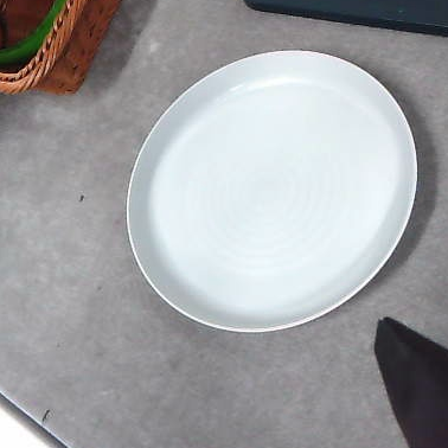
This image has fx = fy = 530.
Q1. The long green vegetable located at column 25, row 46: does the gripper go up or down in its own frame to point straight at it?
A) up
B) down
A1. A) up

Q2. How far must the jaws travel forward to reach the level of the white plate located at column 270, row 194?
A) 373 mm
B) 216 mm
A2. B) 216 mm

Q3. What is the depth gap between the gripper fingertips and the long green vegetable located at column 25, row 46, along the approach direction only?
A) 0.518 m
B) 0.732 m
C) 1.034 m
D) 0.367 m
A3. D) 0.367 m

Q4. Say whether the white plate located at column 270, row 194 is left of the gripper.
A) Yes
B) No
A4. B) No

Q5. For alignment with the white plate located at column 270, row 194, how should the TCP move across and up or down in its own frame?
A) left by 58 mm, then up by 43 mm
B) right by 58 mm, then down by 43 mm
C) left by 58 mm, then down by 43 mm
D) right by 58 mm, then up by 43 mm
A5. B) right by 58 mm, then down by 43 mm

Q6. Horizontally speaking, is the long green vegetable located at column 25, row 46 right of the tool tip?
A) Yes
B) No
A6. B) No

